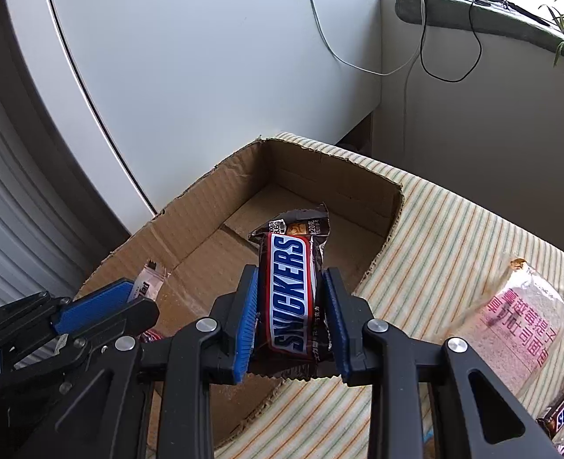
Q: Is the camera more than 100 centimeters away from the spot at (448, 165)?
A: no
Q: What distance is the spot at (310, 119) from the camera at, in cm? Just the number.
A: 46.0
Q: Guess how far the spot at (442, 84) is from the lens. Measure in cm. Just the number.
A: 47.6
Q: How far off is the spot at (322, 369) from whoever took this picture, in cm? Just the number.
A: 9.8
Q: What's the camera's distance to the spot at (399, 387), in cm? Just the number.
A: 5.5
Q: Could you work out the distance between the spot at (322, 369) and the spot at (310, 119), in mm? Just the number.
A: 445
